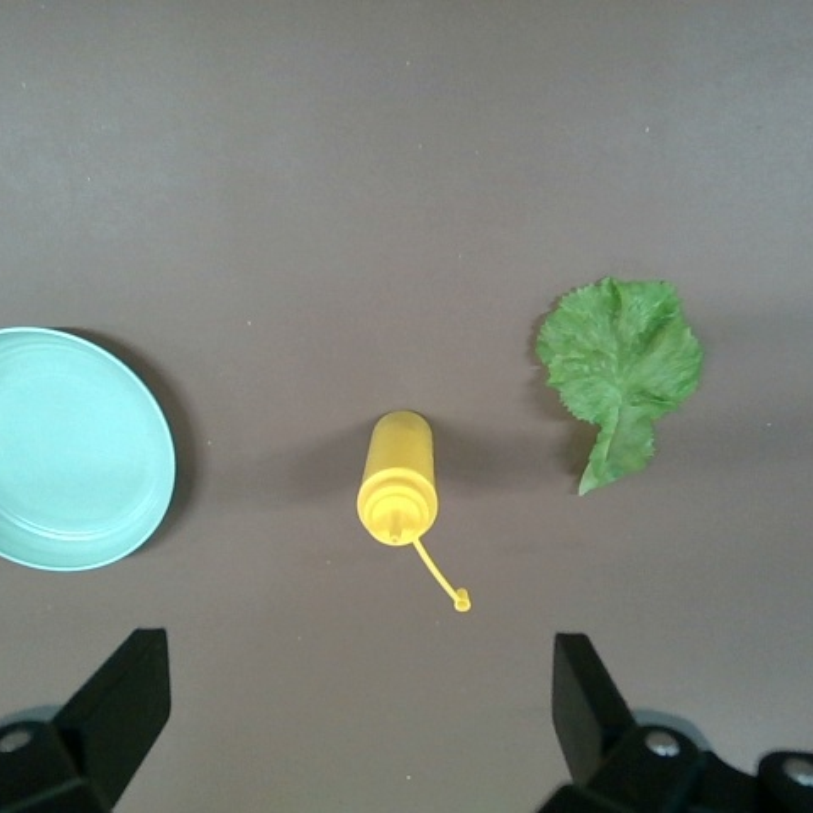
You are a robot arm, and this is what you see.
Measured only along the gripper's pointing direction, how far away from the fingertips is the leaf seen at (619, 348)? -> 0.330 m
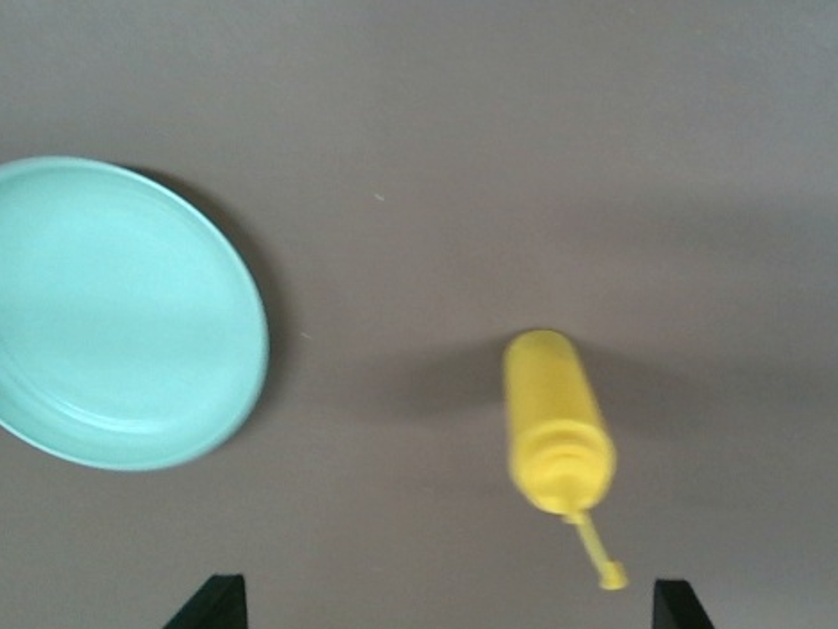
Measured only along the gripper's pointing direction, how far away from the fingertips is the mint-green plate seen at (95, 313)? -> 0.279 m
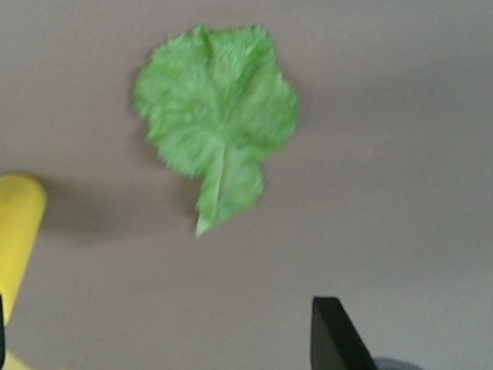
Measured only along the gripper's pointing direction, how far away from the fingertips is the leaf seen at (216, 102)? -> 0.232 m
